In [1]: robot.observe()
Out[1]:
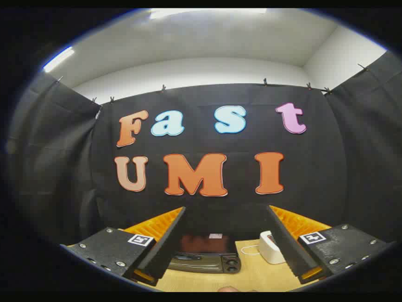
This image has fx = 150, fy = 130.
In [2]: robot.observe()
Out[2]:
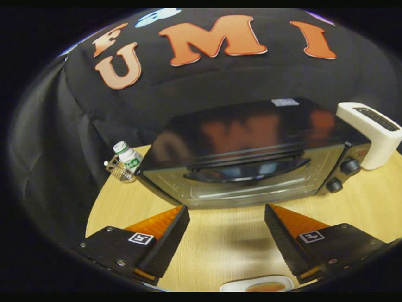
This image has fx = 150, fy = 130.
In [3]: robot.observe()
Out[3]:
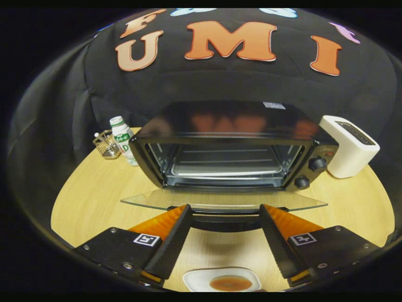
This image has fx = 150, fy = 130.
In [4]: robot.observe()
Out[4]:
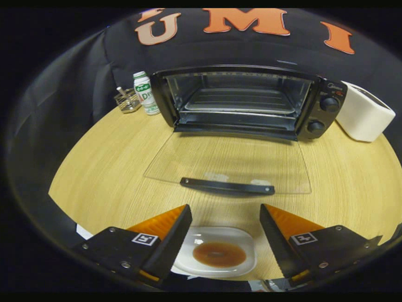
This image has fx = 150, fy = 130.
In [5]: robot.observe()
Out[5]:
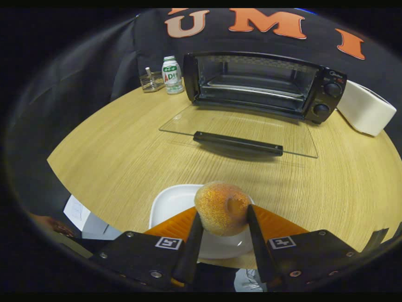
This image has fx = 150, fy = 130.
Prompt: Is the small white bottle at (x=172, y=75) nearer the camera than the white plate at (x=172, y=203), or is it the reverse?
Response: The white plate

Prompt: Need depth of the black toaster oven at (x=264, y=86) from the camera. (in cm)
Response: 33.2 cm

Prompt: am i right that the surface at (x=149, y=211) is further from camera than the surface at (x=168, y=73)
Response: No

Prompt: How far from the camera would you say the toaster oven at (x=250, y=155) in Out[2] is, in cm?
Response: 17.2 cm

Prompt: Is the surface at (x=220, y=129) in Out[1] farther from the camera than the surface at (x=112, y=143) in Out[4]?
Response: Yes

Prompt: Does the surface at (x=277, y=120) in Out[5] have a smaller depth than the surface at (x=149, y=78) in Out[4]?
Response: No

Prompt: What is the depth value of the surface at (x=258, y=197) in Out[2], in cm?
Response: 25.0 cm

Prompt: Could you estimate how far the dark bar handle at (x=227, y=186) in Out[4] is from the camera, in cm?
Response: 20.5 cm

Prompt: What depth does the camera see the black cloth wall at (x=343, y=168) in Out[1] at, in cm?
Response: 62.2 cm

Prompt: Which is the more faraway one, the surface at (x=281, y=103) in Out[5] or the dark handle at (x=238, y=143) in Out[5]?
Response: The surface at (x=281, y=103) in Out[5]

